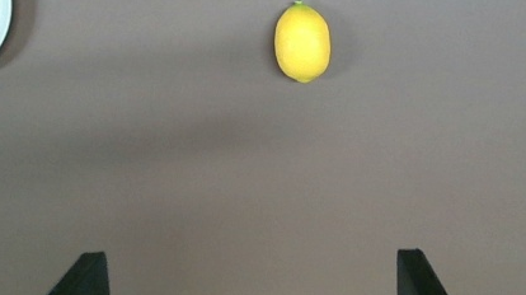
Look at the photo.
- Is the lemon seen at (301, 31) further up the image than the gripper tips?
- Yes
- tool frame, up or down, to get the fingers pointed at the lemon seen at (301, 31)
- Up
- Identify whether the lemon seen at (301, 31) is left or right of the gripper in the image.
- Right
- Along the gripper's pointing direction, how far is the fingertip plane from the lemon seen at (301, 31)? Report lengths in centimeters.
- 37.4 centimeters
